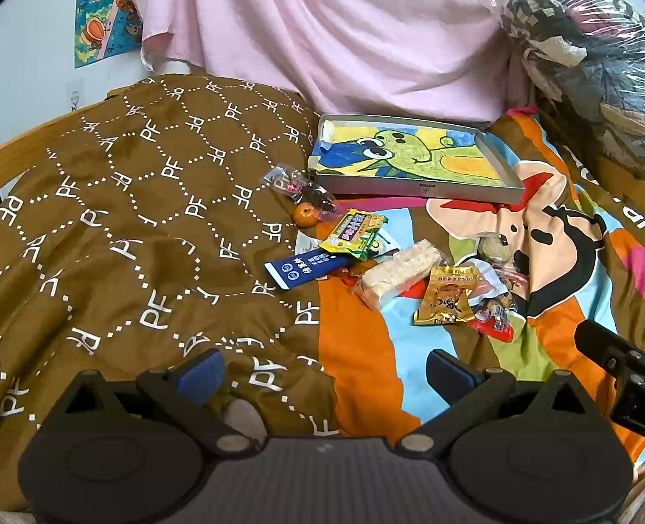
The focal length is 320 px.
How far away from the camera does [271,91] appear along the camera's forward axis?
531 millimetres

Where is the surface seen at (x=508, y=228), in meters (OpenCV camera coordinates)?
(0.300, -0.056, 0.440)

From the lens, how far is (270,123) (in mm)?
485

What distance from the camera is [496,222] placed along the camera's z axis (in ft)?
1.49

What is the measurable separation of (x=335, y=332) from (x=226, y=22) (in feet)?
2.08

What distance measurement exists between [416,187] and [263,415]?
38.3 cm

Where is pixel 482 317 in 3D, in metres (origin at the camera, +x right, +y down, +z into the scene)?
(0.180, 0.061, 0.318)

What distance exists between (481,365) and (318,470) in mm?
274

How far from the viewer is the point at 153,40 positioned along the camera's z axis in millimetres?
478

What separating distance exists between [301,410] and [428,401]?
116 mm

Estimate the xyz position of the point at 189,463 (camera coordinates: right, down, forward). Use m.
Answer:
(-0.026, 0.039, 0.048)

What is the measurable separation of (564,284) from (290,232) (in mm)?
377

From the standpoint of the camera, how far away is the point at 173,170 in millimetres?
367

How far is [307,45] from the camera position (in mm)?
542

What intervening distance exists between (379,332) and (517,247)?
286 mm

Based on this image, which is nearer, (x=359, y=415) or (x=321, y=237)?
(x=359, y=415)

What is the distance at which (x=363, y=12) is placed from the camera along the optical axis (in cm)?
51.9

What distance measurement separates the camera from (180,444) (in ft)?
0.18

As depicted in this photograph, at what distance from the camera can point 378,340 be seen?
0.29m

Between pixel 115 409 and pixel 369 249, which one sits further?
pixel 369 249

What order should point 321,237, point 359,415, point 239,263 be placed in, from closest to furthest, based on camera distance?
point 359,415, point 239,263, point 321,237

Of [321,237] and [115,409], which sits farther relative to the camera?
[321,237]

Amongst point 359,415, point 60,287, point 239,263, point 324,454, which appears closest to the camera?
point 324,454
